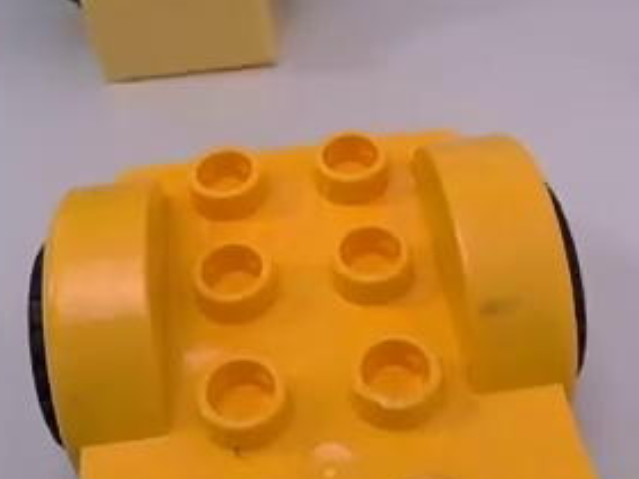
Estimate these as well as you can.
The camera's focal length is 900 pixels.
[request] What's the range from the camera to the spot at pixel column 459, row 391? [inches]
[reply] It's about 3.7 in away.
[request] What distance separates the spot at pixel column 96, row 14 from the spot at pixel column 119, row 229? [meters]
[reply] It's about 0.070 m.
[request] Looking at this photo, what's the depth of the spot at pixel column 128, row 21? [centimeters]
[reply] I'd estimate 15.7 cm.
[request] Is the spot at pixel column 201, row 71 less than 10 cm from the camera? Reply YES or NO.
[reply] NO.
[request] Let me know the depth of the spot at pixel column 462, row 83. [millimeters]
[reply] The depth is 159 mm.
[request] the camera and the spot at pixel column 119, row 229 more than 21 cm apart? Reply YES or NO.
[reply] NO.
